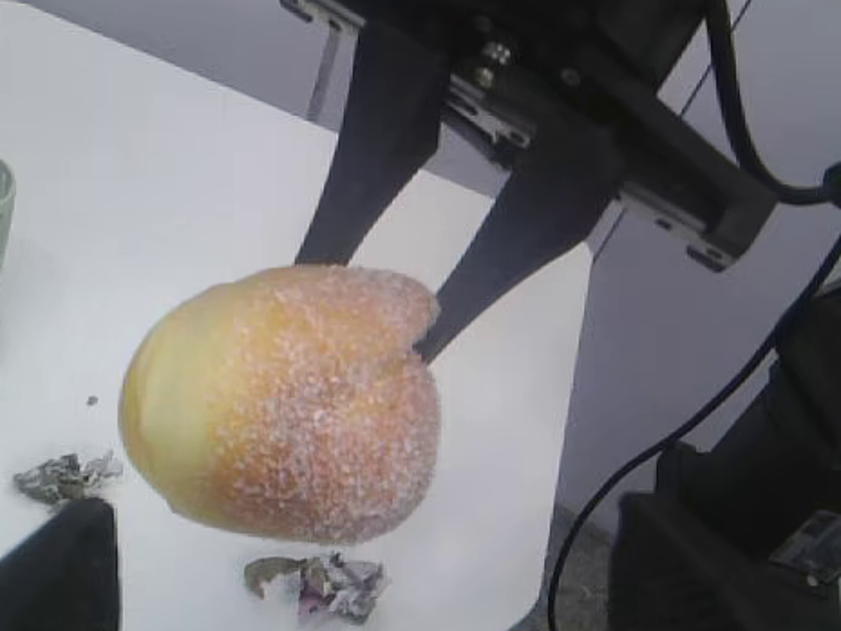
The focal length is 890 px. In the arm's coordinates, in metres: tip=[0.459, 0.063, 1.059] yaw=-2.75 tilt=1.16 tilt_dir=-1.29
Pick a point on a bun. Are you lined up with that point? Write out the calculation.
Bun: at (283, 418)
Where the gripper would land if lowered straight down: below the image
Gap right in the image ≈ -0.011 m
Gap up in the image ≈ 0.031 m
Image right, in the arm's axes = (cos(yaw), sin(yaw)) = (cos(-2.75), sin(-2.75)) = (-0.924, -0.382)
Image up, in the arm's axes = (-sin(yaw), cos(yaw)) = (0.382, -0.924)
Move = gap right × image right + gap up × image up = -0.011 × (-0.924, -0.382) + 0.031 × (0.382, -0.924) = (0.022, -0.024) m
New position = tip + move = (0.459, 0.063) + (0.022, -0.024) = (0.481, 0.039) m
Length of the move = √(0.022² + (-0.024)²) = 0.033 m
Lined up (within 0.02 m)? 0.033 ≥ 0.02, so no
